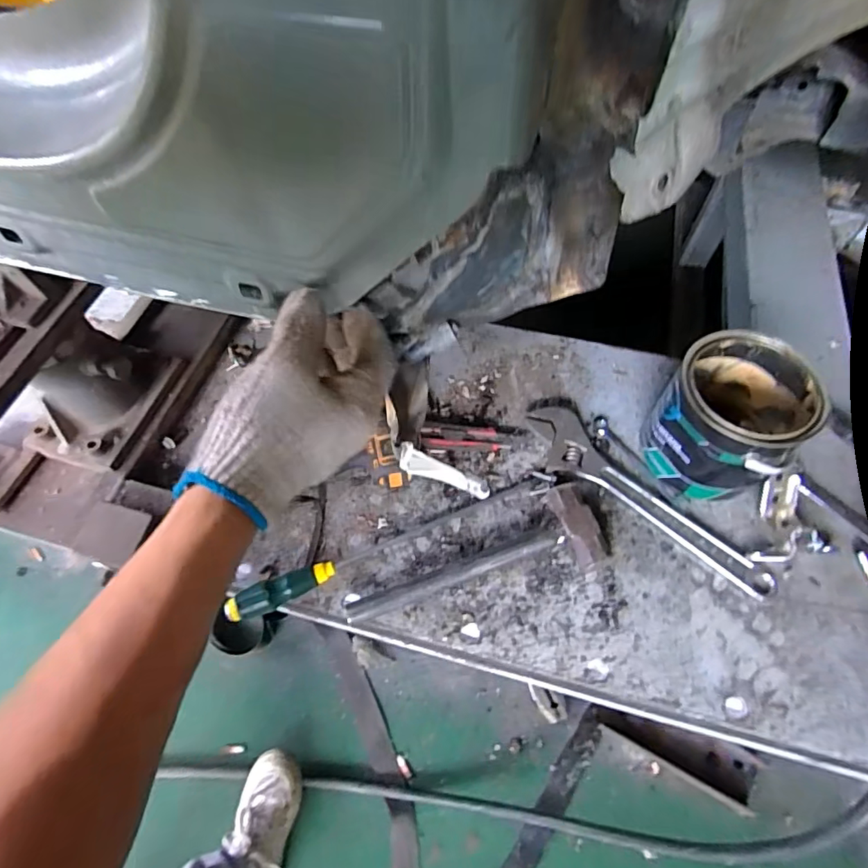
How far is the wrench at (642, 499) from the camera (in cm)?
65.5
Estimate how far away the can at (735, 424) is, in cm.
63.8
